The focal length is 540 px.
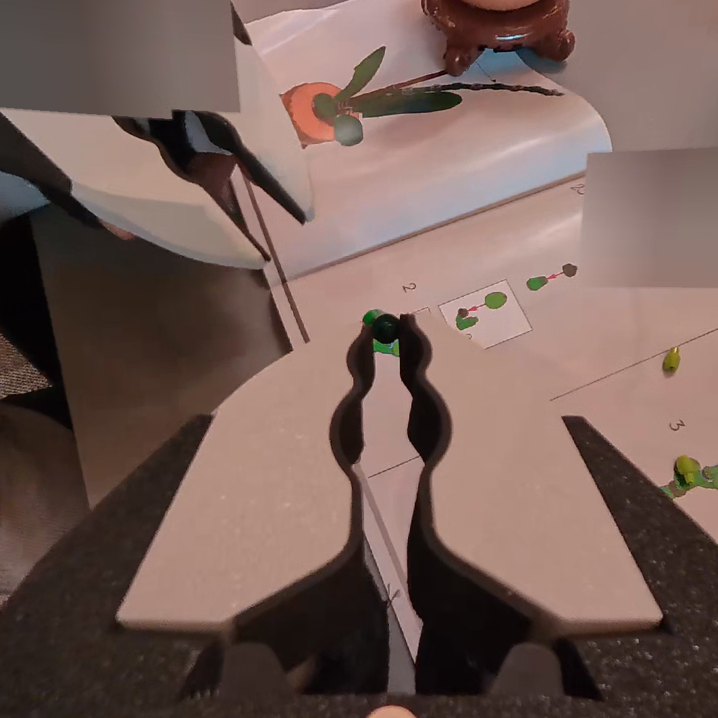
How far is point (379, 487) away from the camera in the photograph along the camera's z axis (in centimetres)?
19.6

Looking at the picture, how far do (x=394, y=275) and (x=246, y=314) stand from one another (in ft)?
0.218

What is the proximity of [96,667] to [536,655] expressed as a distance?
0.048 m

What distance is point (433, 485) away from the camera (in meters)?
0.080

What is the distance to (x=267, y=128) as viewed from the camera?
0.162 m

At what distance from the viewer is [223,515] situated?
0.077 metres

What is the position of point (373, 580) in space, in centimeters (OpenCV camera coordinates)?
(0.6, 7.4, 18.0)

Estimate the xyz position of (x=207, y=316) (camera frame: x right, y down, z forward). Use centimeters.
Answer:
(-6.5, -1.8, 24.2)

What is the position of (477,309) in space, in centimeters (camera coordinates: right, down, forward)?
(5.1, -2.1, 22.6)

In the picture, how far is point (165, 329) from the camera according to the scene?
24.1 centimetres

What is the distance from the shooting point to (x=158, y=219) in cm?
15.8

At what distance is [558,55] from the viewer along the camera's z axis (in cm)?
29.7

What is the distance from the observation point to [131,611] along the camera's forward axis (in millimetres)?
65

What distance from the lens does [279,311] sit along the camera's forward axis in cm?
23.6
